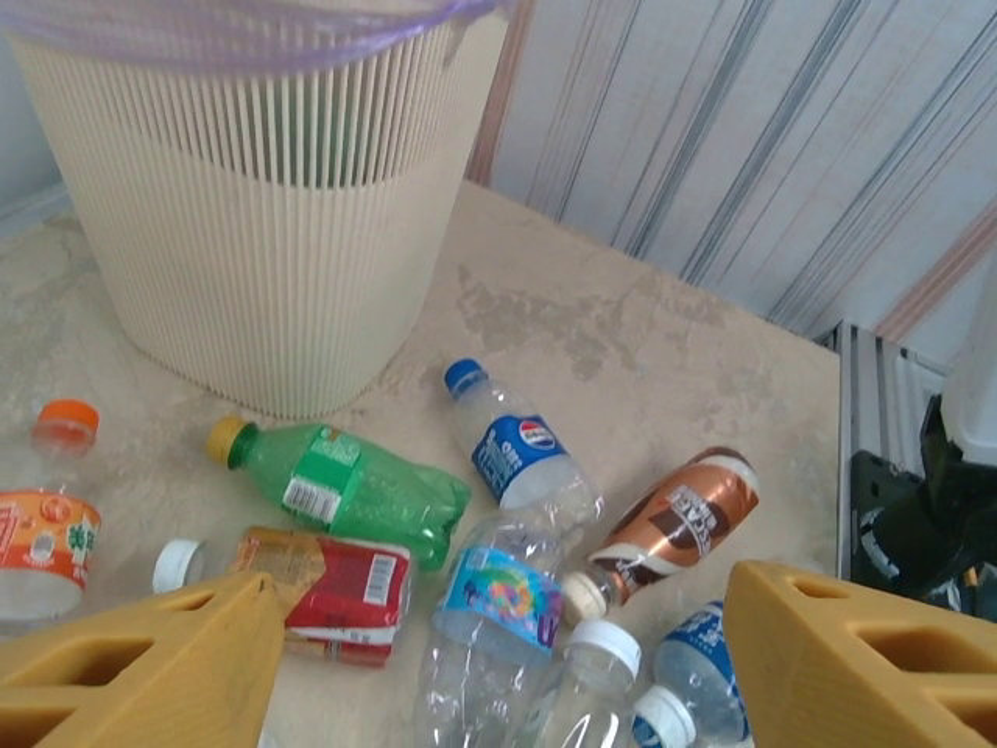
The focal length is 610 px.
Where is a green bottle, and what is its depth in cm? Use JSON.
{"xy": [345, 486], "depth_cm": 34.6}
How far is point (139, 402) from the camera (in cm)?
41.5
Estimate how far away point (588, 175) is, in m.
0.728
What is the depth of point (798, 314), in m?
0.724
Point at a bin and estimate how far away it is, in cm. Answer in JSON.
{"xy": [260, 172], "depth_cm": 27.9}
